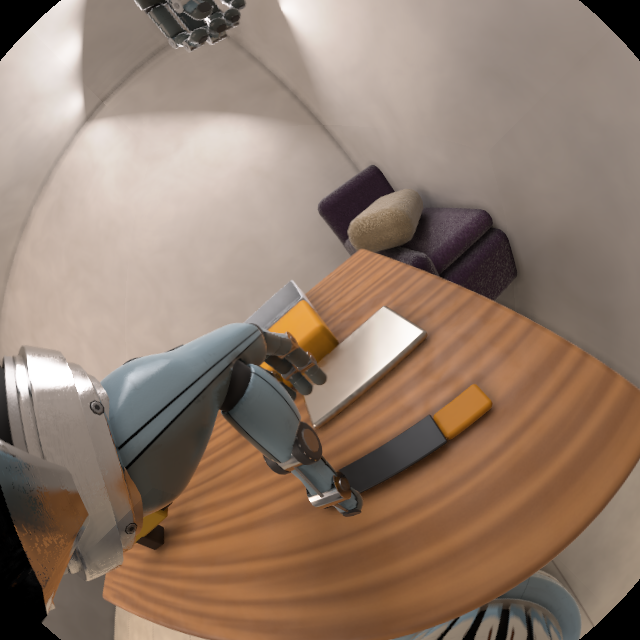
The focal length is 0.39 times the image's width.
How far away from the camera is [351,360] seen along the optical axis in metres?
0.324

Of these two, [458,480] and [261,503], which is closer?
[458,480]

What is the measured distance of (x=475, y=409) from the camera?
0.553 feet

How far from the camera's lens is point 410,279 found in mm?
391

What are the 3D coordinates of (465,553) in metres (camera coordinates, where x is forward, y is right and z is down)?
(0.094, 0.100, 0.161)

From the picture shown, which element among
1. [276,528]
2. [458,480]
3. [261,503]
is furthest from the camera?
[261,503]

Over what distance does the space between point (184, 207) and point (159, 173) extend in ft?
0.989

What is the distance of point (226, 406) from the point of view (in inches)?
3.81

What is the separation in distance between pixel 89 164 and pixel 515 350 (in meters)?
2.187

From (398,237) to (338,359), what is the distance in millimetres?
549

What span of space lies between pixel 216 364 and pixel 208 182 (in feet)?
5.020

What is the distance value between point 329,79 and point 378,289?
1.093 meters

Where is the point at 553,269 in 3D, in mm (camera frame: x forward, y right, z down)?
(556, 780, -169)

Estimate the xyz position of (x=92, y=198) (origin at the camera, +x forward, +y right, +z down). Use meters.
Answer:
(1.022, -1.532, -0.818)

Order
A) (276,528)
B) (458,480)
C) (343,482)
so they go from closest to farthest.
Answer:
1. (343,482)
2. (458,480)
3. (276,528)

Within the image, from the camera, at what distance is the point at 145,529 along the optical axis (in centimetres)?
23.3

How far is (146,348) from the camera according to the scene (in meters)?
1.510

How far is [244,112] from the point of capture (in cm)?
107.5

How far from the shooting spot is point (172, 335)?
1521 millimetres

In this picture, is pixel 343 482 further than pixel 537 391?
No

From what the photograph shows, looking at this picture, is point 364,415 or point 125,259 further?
point 125,259

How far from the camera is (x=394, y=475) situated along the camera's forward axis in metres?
0.175

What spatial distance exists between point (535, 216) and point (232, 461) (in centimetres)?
97.7
